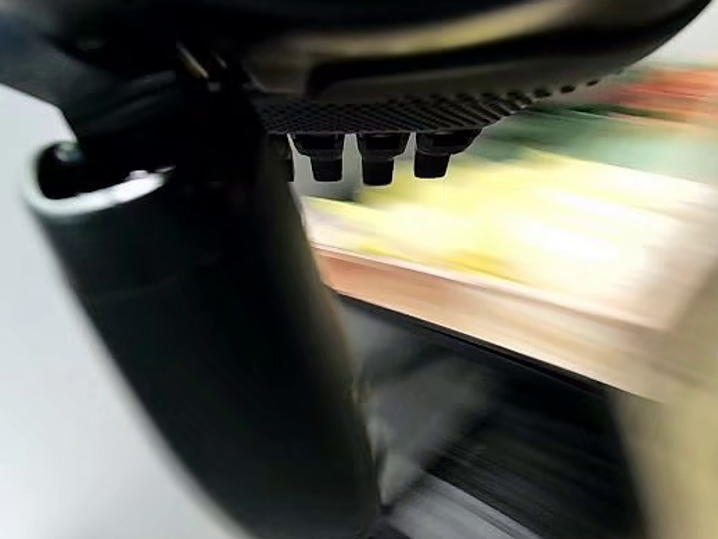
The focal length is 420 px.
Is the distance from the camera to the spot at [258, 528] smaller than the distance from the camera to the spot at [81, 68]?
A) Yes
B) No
B)
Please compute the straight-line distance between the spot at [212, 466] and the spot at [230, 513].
0.015 m
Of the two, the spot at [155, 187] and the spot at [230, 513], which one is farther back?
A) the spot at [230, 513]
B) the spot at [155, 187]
A)
